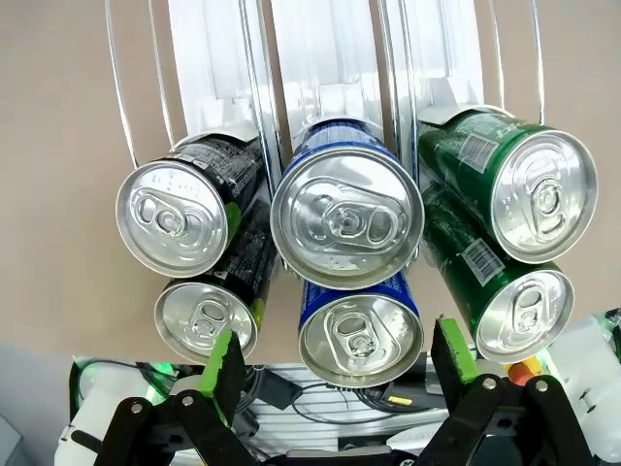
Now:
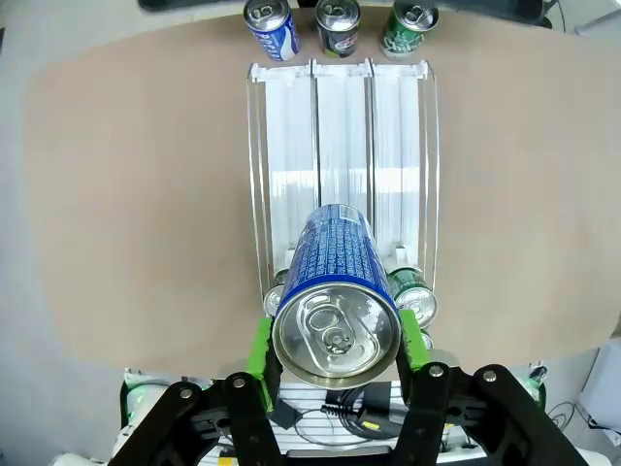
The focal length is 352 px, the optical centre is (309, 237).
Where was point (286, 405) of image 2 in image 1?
[278, 378]
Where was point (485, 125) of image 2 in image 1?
out of view
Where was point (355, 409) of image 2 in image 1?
hidden
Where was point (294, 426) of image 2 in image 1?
[292, 404]
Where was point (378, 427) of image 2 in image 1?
[411, 402]
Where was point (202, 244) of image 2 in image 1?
[77, 137]
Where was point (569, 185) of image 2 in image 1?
out of view
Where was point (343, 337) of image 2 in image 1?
moved
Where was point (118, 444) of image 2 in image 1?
[60, 451]
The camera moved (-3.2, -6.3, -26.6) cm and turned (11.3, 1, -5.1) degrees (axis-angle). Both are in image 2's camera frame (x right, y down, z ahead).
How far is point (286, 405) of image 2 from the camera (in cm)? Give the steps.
Match in image 1: (278, 378)
Lens distortion: too large to triangulate
Depth ≈ 75.2 cm
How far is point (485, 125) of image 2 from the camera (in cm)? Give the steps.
Match in image 1: out of view, so can't triangulate
Depth ≈ 45.4 cm
